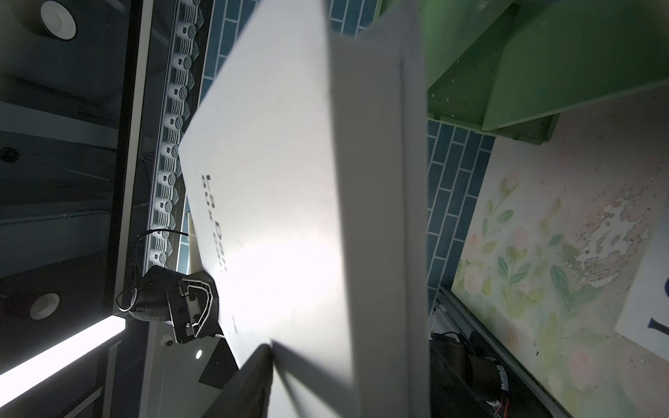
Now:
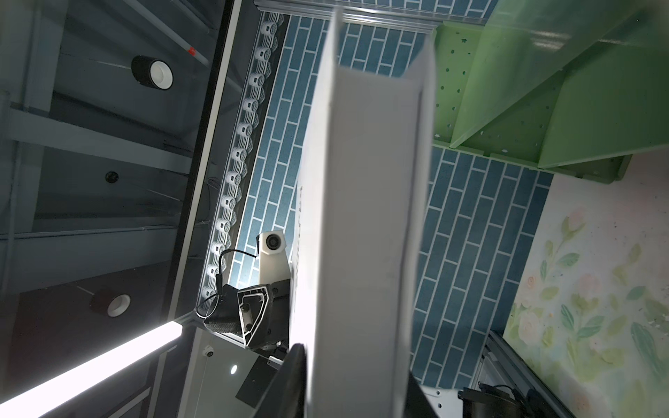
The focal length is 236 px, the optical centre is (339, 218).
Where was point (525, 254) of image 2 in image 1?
[470, 214]
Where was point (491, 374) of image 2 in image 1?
[441, 324]
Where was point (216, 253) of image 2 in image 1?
[159, 236]
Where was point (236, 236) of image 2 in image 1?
[180, 216]
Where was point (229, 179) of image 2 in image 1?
[164, 151]
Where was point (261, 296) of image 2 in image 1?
moved
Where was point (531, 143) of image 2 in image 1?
[476, 106]
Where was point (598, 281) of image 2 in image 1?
[528, 233]
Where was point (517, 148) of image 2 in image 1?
[463, 111]
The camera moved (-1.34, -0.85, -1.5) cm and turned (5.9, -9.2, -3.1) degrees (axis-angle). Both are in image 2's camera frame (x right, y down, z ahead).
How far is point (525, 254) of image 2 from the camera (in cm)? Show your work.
In image 1: (470, 214)
Lens distortion: small
Without the rotation = (470, 214) rotated by (-5.9, 9.2, 3.1) degrees = (525, 248)
Disparity in y = 248 - 254 = -6 px, too small to triangulate
Depth: about 63.5 cm
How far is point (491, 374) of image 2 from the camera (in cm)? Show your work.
In image 1: (441, 324)
Lens distortion: small, but non-square pixels can throw off triangulation
Depth: about 59.5 cm
